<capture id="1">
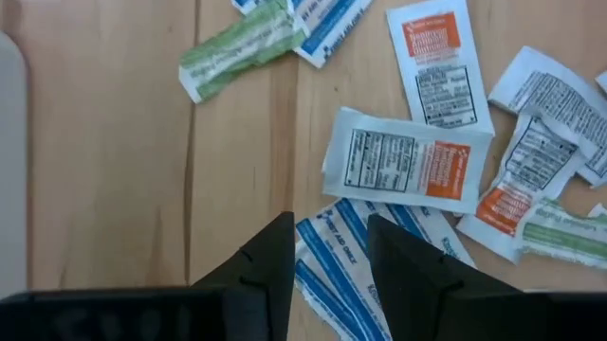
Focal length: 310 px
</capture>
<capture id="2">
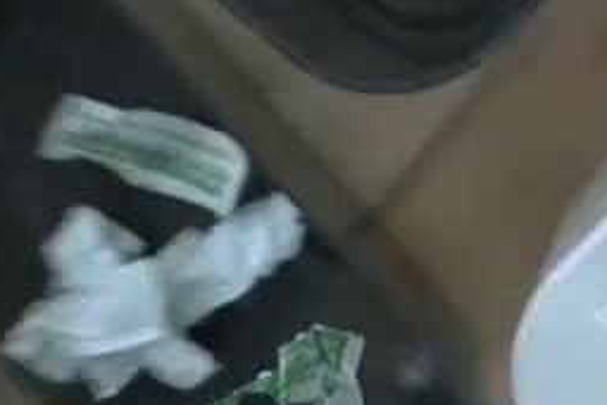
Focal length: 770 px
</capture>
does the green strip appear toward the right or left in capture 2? left
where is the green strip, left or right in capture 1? right
